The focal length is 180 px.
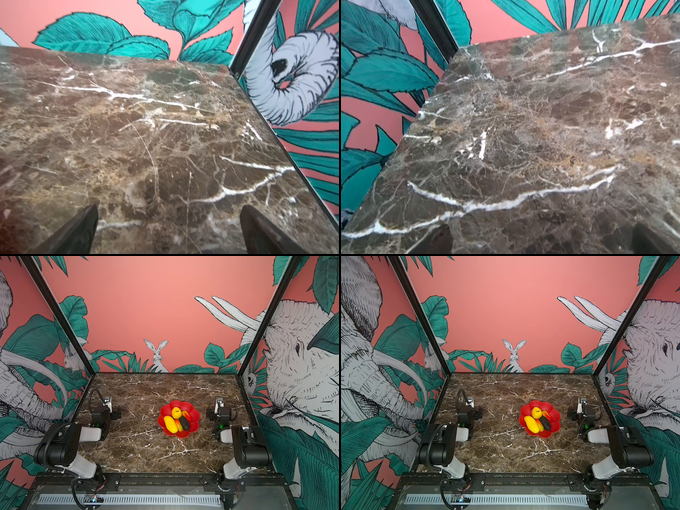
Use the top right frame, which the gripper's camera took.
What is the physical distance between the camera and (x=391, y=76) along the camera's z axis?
1.149 ft

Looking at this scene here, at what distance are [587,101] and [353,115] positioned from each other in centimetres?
32.2

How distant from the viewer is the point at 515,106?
0.254 meters

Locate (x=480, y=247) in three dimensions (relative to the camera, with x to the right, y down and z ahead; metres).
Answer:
(-0.023, 0.094, 0.158)

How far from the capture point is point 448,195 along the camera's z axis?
0.660ft

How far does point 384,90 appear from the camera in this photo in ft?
1.110

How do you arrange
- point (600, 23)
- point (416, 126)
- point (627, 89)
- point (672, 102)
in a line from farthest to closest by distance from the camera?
point (600, 23) → point (416, 126) → point (627, 89) → point (672, 102)

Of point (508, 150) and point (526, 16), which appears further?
point (526, 16)

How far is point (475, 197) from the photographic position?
0.188 meters

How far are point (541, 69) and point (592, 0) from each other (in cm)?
17.8

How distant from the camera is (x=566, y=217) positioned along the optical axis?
147mm

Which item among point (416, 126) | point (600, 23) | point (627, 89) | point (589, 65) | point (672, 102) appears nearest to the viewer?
point (672, 102)

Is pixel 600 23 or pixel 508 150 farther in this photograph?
pixel 600 23

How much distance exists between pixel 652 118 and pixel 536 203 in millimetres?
149

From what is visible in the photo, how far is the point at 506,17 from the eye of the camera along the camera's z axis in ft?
1.280

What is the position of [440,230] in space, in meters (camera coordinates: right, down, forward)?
(-0.032, 0.045, 0.092)

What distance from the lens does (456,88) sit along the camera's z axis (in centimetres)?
32.6

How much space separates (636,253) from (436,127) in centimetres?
26.3

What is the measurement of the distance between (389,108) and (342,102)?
61mm

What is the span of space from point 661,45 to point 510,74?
23.4 centimetres

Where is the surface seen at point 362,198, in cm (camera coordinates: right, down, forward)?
(-20.7, 9.7, 30.1)

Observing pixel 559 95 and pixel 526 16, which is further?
pixel 526 16

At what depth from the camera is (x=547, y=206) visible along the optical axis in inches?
6.23
